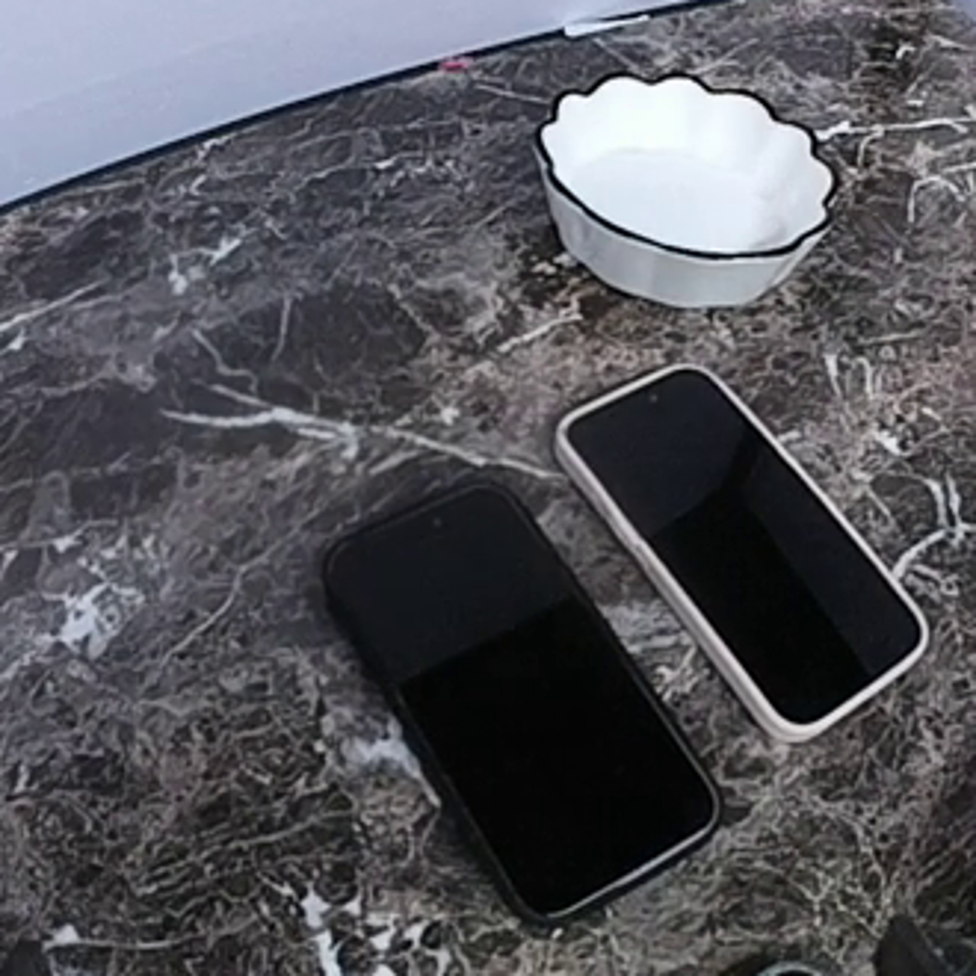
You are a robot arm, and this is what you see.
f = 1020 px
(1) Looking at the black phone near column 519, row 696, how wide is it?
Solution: 7.6 cm
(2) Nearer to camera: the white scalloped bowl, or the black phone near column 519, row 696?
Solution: the black phone
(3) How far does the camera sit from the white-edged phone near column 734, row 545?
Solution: 35.1 cm
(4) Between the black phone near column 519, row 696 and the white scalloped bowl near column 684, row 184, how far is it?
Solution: 27.6 cm
